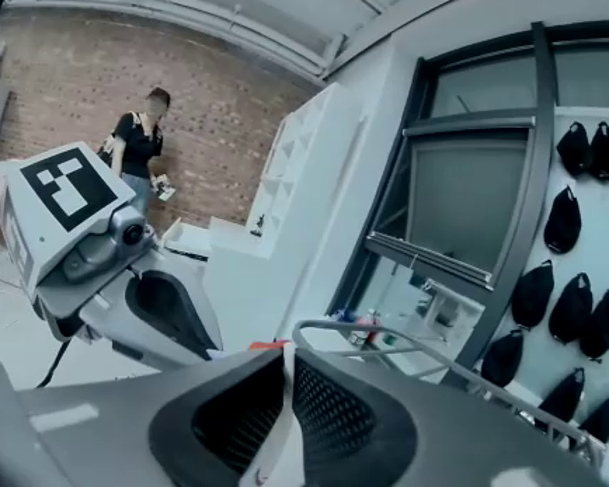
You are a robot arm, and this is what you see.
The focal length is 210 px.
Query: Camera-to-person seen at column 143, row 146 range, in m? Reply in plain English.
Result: Measured from the camera, the person seen at column 143, row 146 is 1.3 m away.
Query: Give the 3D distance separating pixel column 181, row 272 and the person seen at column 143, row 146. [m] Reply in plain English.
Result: The person seen at column 143, row 146 lies at a distance from pixel column 181, row 272 of about 1.8 m.
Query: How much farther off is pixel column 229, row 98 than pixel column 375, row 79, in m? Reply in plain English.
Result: Pixel column 229, row 98 is farther from the camera than pixel column 375, row 79 by 0.5 m.
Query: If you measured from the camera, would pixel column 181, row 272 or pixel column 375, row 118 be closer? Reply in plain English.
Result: Looking at pixel column 181, row 272 and pixel column 375, row 118, the camera sits closer to pixel column 181, row 272.
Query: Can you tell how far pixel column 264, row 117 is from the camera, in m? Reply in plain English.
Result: The scene depth at pixel column 264, row 117 is 2.0 m.
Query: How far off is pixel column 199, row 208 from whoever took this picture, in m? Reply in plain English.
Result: The range from the camera to pixel column 199, row 208 is 2.0 m.
